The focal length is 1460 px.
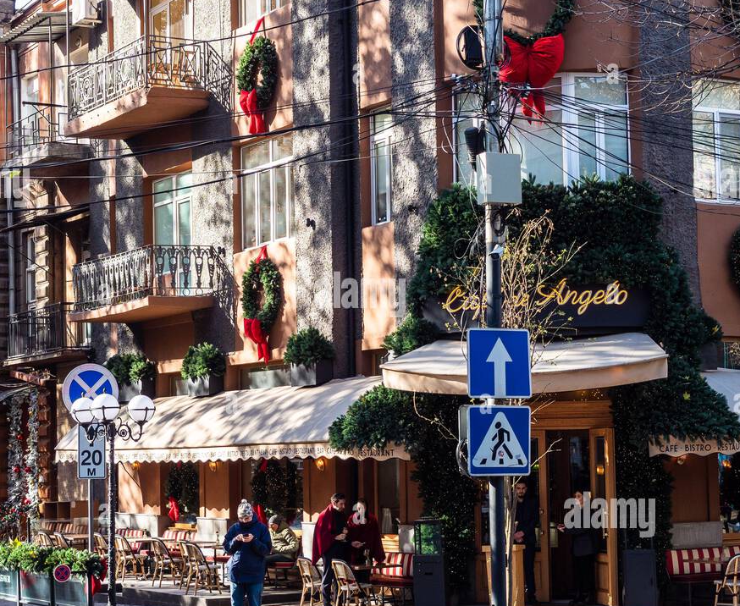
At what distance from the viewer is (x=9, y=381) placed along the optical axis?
120ft

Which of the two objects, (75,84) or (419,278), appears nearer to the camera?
(419,278)

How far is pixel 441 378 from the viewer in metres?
19.5

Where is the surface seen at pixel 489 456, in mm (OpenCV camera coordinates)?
(1148, 1472, 13917)

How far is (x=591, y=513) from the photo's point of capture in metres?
21.1

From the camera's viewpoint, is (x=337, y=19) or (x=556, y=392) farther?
(x=337, y=19)

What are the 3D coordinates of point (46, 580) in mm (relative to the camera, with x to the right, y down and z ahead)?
(-3752, 3212, 16767)

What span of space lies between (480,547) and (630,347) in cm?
376

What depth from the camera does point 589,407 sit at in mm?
21167

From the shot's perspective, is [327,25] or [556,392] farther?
[327,25]

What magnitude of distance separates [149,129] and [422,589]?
12.6 meters

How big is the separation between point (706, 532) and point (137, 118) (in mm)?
13681

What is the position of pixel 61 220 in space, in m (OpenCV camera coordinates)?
(-7.22, -1.93, 34.06)

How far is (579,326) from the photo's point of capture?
20.7m

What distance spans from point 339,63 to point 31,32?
13256 mm

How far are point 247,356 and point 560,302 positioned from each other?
772 centimetres

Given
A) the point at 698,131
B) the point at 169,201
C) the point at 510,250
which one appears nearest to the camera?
the point at 510,250

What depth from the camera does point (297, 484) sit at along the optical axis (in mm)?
26020

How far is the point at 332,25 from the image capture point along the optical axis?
79.9ft

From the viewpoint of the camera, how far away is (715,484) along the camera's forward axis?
2183 cm

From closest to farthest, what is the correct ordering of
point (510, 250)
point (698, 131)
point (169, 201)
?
point (510, 250) → point (698, 131) → point (169, 201)

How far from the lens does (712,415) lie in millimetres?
20176

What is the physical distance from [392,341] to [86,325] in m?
12.8
